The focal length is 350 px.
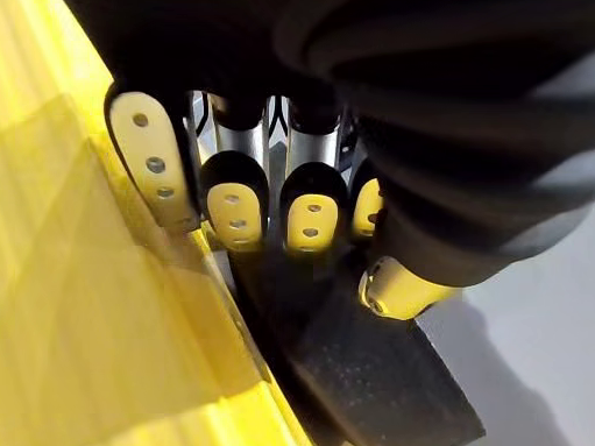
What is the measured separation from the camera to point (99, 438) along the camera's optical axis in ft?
0.29

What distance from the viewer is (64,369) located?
0.10m

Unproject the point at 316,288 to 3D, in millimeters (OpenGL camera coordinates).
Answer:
(6, -23, -120)

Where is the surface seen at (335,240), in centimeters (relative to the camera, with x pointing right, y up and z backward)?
(1.2, -0.6, -11.4)

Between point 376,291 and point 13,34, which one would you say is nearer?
point 376,291

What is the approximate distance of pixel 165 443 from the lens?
0.08 metres

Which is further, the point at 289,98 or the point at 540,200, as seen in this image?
the point at 289,98

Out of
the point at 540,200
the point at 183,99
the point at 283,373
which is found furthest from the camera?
the point at 283,373

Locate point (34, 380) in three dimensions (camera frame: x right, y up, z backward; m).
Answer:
(-0.075, -0.045, -0.101)

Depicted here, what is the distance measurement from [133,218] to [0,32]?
0.287ft

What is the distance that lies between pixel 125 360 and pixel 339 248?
2.69 inches

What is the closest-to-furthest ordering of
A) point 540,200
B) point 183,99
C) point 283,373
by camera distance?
1. point 540,200
2. point 183,99
3. point 283,373

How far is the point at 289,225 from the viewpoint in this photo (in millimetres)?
104

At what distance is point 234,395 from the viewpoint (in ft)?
0.30

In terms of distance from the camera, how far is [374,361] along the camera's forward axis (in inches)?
4.67

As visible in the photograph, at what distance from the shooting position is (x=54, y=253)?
0.11 metres

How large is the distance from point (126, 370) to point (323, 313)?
0.197 ft

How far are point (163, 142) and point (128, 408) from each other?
6.7 cm

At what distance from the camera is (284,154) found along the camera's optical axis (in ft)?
0.48

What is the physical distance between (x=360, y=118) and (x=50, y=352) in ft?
0.34

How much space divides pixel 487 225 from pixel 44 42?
0.505 feet

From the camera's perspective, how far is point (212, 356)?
0.09 m
